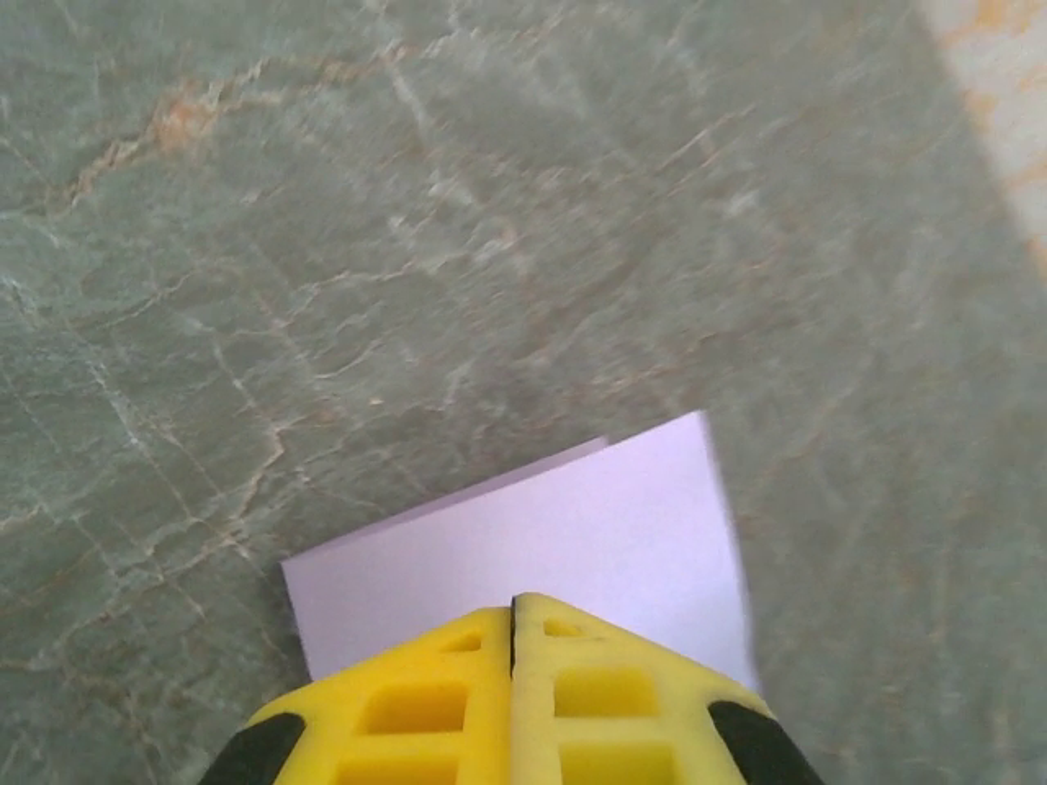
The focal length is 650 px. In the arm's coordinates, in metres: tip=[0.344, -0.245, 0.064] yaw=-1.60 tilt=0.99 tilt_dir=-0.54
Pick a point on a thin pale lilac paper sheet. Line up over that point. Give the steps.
Thin pale lilac paper sheet: pixel (619, 532)
Where the gripper would land: (384, 634)
Error right in the image ≈ 0.064 m
Error up in the image ≈ 0.026 m
Image right, in the arm's axes = (cos(yaw), sin(yaw)) = (cos(-1.60), sin(-1.60)) = (-0.029, -1.000)
Image up, in the arm's axes = (-sin(yaw), cos(yaw)) = (1.000, -0.029)
Move = error right × image right + error up × image up = 0.064 × (-0.029, -1.000) + 0.026 × (1.000, -0.029) = (0.024, -0.065) m
Goal = tip + move = (0.344, -0.245) + (0.024, -0.065) = (0.368, -0.310) m
Distance to move = √(0.024² + (-0.065)²) = 0.069 m
Lined up before the move (within 0.02 m)? 0.069 ≥ 0.02, so no
